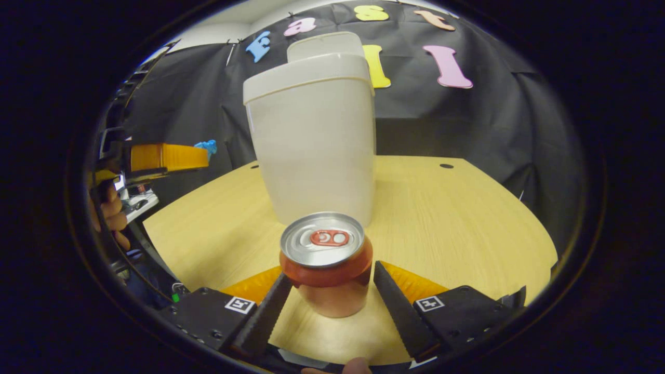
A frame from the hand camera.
Query: Find the depth of the orange pop can @ (x=327, y=265). Roughly is fine.
Result: 9 cm.
Query: Depth reading at the bin @ (x=316, y=141)? Roughly is fine.
Result: 22 cm.
Query: Which is farther away in this picture, the spot at pixel (x=269, y=145) or the spot at pixel (x=201, y=132)?
Result: The spot at pixel (x=201, y=132).
Query: The spot at pixel (x=337, y=76) and the spot at pixel (x=208, y=192): which is further from the camera?
Result: The spot at pixel (x=208, y=192).
Query: The bin @ (x=316, y=141) to the orange pop can @ (x=327, y=265), how far? Roughly is fine.
Result: 18 cm.
Query: Of the spot at pixel (x=439, y=249) and the spot at pixel (x=222, y=142), which sits deeper in the scene?
Result: The spot at pixel (x=222, y=142).
